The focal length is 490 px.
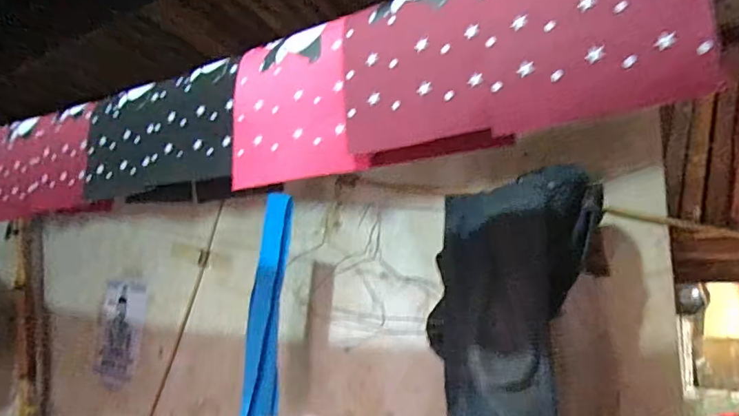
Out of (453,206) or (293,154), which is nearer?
(293,154)

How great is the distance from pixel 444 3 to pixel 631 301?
611 millimetres

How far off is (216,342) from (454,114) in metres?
1.095

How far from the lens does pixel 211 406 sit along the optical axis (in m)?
1.197

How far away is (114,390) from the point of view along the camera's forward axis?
4.592ft

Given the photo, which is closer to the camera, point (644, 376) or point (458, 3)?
point (458, 3)

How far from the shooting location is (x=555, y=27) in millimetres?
396

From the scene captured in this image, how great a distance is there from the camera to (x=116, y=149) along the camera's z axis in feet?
2.168

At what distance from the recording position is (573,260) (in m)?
0.685

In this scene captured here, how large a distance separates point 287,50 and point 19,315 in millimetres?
1524

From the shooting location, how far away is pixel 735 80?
3.097ft

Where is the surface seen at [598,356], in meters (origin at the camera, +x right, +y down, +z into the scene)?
(0.383, 0.249, 0.820)

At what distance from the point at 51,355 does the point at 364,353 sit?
1166 mm

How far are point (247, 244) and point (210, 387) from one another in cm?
39.7

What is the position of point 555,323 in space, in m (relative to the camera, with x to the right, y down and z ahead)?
(0.326, 0.202, 0.855)

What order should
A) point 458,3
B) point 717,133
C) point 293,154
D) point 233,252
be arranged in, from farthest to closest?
point 233,252 → point 717,133 → point 293,154 → point 458,3

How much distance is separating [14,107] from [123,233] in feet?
1.613

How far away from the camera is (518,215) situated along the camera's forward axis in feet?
2.151

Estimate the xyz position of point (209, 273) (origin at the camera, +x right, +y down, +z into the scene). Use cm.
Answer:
(-42.9, 17.6, 129.7)

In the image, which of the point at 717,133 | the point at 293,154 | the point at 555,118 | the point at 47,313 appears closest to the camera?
the point at 555,118

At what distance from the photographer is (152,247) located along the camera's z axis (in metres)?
1.433

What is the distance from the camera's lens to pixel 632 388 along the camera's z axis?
0.793 metres

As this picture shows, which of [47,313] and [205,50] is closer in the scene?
[205,50]
